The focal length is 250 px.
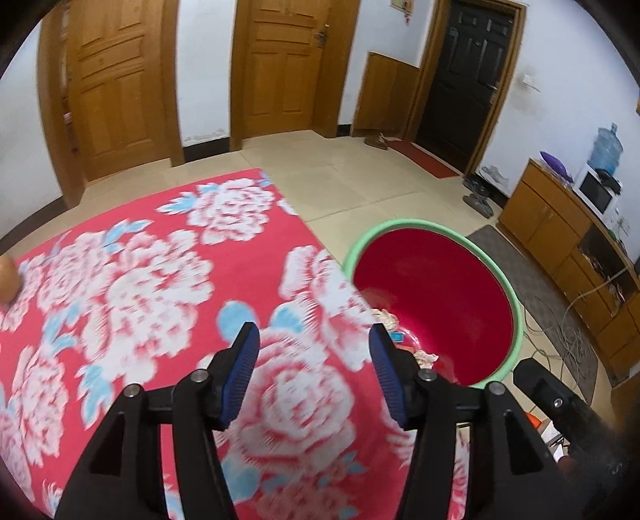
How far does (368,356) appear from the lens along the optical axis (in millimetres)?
185

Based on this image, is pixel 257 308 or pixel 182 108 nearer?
pixel 257 308

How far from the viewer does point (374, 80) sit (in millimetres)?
1722

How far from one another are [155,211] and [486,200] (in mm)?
2273

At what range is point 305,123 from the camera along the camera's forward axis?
204.8 cm

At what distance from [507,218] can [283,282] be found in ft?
5.872

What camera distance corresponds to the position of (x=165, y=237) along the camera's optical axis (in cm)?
24.1

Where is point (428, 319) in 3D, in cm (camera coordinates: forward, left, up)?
(43.6, -21.7, -10.7)

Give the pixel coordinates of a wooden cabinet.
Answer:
(552, 224)

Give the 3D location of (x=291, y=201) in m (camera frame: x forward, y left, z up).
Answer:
(1.262, 0.132, 0.330)

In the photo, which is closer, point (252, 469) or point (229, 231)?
point (252, 469)

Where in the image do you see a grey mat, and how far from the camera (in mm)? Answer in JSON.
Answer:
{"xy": [520, 272], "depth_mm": 1141}

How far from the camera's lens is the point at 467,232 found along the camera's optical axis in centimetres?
131.9

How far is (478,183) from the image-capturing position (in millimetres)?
1768

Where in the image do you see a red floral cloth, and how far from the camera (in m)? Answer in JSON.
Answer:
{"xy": [140, 280], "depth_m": 0.199}

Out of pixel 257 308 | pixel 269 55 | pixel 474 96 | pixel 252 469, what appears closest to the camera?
pixel 252 469

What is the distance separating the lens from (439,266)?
358mm

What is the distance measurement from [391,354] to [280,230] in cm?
20.7

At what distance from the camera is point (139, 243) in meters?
0.230

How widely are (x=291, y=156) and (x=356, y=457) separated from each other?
178.0 centimetres
